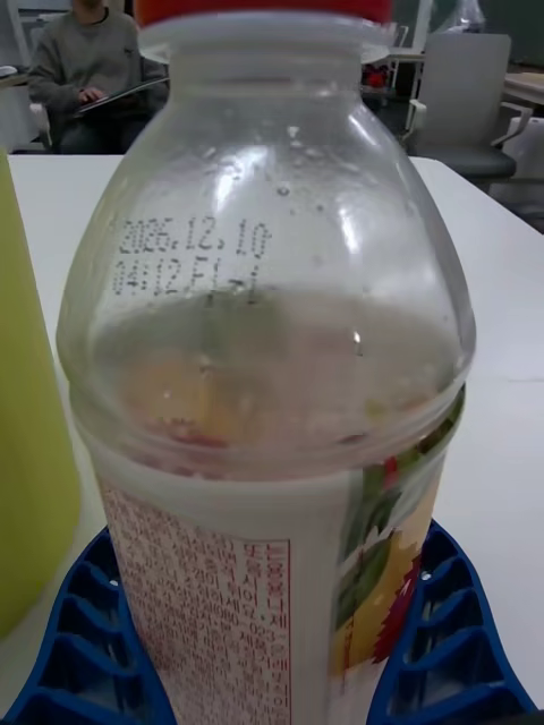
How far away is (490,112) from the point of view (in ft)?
7.316

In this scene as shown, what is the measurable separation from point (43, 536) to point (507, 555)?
20.5 centimetres

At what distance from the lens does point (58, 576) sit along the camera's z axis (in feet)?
0.644

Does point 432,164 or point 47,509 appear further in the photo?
point 432,164

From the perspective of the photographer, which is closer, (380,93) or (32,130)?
(32,130)

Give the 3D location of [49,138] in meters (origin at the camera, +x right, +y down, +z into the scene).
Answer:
(-0.994, -1.037, 2.007)

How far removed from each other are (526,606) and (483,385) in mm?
146

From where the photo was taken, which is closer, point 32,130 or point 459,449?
point 459,449

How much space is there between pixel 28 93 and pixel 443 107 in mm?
1985

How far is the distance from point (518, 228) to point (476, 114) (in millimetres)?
2198

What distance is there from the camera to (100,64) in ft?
6.192

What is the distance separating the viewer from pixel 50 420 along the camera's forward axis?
18.2 cm

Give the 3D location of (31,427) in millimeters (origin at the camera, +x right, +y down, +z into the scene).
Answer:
(-89, 23, 166)

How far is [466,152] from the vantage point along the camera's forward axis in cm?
219.0

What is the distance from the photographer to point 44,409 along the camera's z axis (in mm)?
175

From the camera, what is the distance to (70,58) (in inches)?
74.63

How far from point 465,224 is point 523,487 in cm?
37.8

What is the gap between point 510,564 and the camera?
198mm

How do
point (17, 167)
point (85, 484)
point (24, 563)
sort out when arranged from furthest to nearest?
point (17, 167), point (85, 484), point (24, 563)

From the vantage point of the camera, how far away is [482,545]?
0.206 m

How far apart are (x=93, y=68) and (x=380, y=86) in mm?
3967

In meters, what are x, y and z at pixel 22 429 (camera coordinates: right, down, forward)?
(-0.089, 0.023, 0.160)

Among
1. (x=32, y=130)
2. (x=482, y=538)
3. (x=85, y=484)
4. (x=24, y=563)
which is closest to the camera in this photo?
(x=24, y=563)
